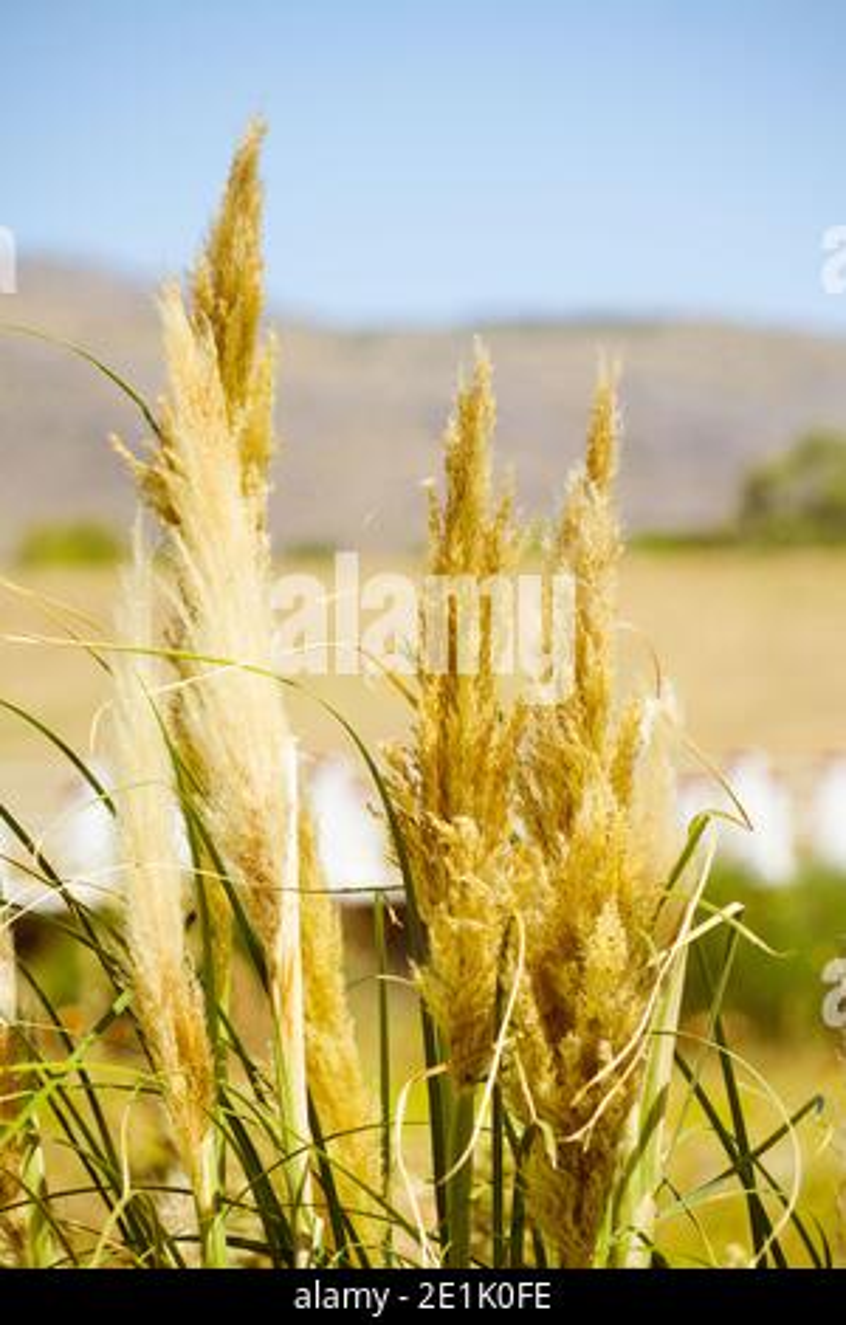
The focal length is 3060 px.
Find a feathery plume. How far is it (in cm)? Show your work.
Pixel: (590, 880)
Opposite edges: (573, 1261), (607, 373)
Span in pixels = √((607 - 573)² + (1261 - 373)²) = 889 px
Physical span ≈ 62.0 cm
Distance = focal length × physical span / span in pixels = 3060 × 62.0 / 889 = 213.4 cm
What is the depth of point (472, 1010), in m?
2.149
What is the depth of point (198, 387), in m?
2.210
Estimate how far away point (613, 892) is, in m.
2.118
